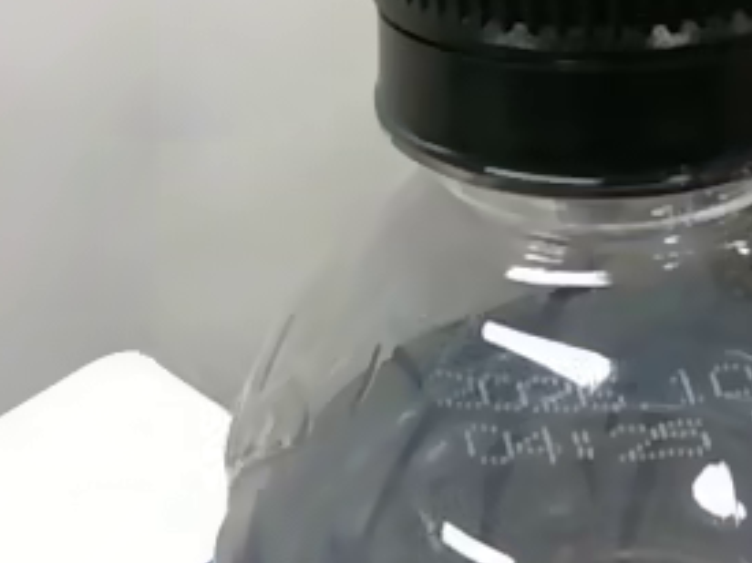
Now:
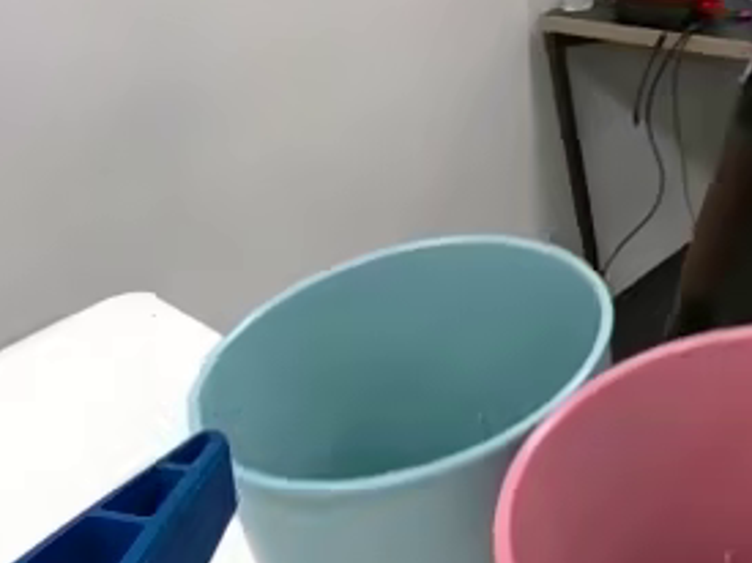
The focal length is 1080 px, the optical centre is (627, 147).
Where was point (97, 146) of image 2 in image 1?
[82, 162]
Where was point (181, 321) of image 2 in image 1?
[176, 386]
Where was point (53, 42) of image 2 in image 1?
[30, 59]
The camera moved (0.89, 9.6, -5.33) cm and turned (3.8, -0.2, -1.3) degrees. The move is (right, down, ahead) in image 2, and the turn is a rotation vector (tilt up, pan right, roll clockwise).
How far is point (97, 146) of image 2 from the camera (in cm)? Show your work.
In image 1: (82, 162)
Lens distortion: small
Corrected for the turn = (82, 162) rotated by (-3.8, 0.2, 1.3) degrees = (84, 221)
Shift in y = 221 - 146 = 75 px
Pixels from centre = 221 - 147 = 74 px
Depth = (focal length * move down - pixels from centre * move ahead) / shift = (1080 * 9.6 - 74 * (-5.33)) / 75 = (10368 - (-394.42)) / 75 = 10762.42 / 75 = 143.5 cm
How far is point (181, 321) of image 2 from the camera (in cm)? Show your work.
In image 1: (176, 386)
Lens distortion: small
Corrected for the turn = (176, 386) rotated by (-3.8, 0.2, 1.3) degrees = (167, 451)
Shift in y = 451 - 321 = 130 px
Pixels from centre = 451 - 147 = 304 px
Depth = (focal length * move down - pixels from centre * move ahead) / shift = (1080 * 9.6 - 304 * (-5.33)) / 130 = (10368 - (-1620.32)) / 130 = 11988.32 / 130 = 92.2 cm
